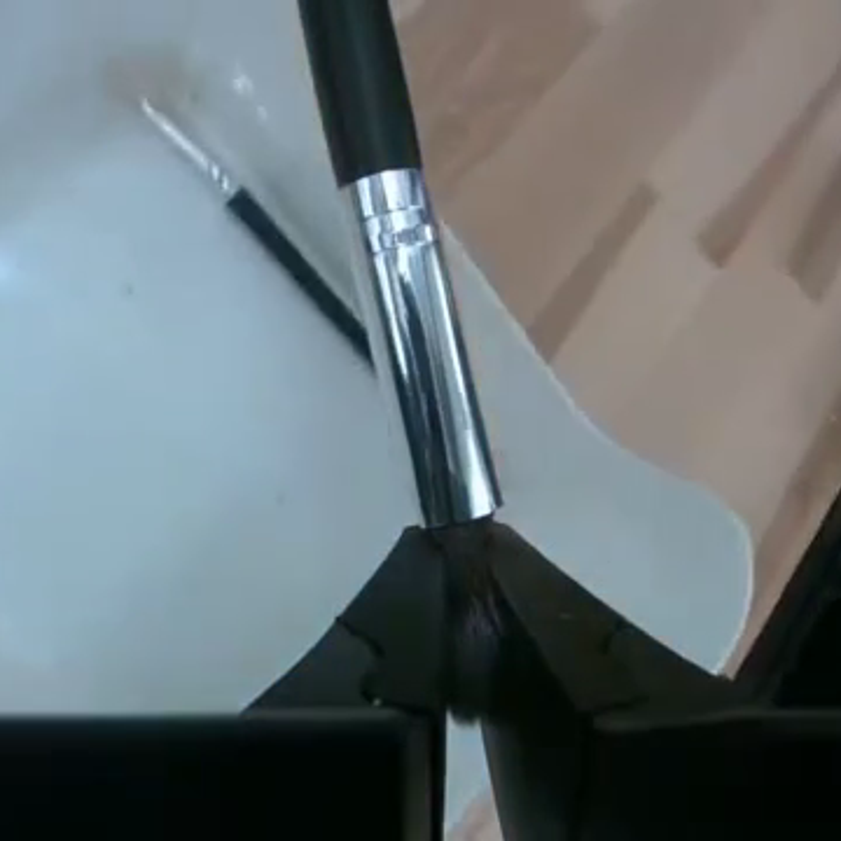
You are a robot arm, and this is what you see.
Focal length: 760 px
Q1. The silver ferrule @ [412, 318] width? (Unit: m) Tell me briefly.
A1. Something like 0.011 m.

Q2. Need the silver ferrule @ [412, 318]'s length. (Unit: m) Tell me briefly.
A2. About 0.044 m.

